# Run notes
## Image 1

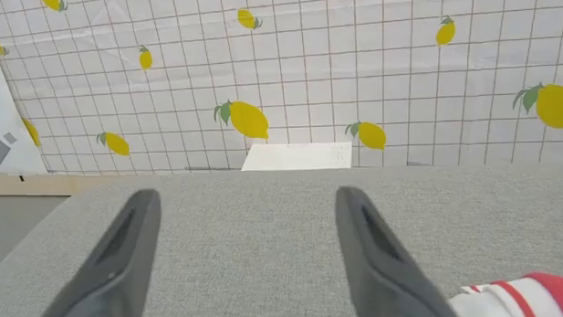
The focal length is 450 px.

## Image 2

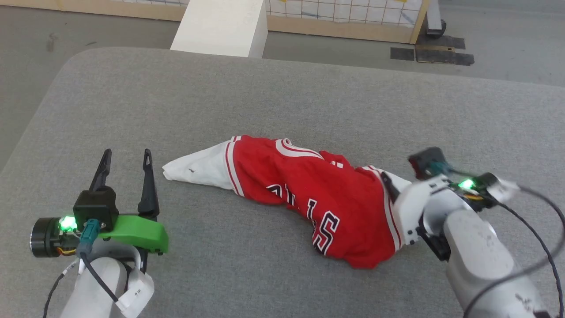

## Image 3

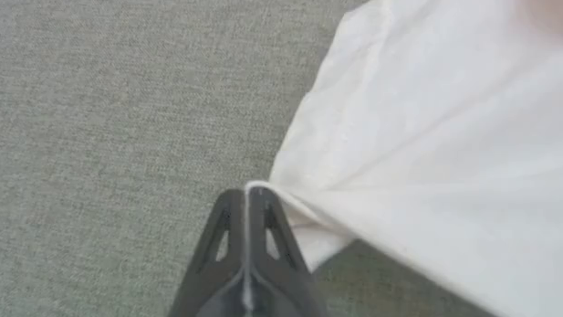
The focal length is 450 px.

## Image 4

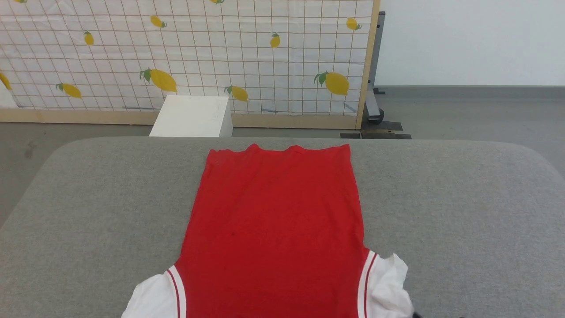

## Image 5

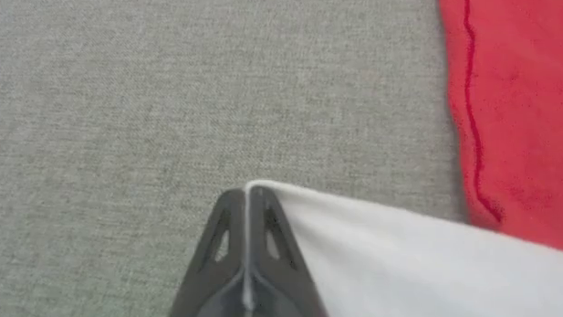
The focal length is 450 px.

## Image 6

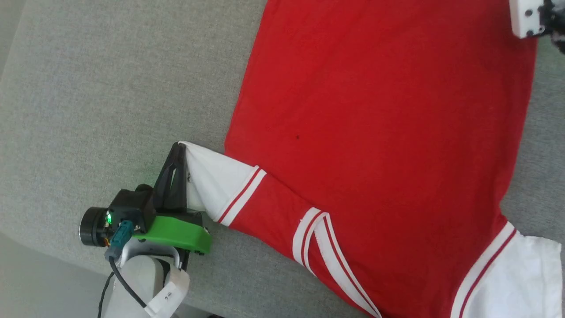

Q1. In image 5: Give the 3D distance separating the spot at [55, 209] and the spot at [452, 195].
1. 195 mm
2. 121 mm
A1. 2.

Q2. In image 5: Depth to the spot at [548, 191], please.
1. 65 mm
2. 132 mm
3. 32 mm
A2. 2.

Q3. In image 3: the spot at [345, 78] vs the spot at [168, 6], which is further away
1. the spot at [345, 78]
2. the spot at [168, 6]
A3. 2.

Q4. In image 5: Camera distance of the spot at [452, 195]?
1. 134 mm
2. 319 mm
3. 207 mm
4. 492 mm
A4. 1.

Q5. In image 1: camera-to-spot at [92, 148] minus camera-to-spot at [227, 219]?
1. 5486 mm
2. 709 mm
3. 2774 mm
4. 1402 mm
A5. 2.

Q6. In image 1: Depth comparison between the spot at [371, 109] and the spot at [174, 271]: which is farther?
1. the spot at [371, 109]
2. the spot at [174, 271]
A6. 1.

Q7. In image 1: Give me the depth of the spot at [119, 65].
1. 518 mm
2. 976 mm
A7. 2.

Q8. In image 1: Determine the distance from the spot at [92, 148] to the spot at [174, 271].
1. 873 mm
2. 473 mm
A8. 1.

